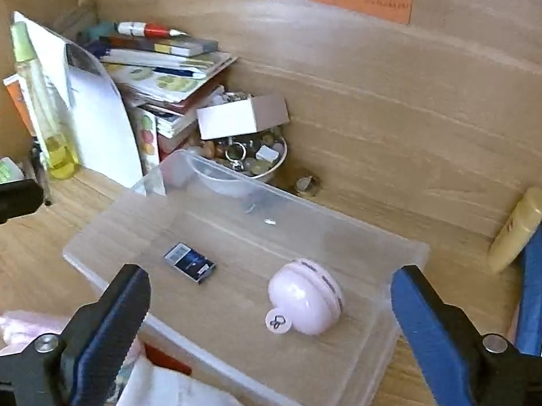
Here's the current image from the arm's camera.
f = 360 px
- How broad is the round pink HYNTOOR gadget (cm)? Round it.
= 6
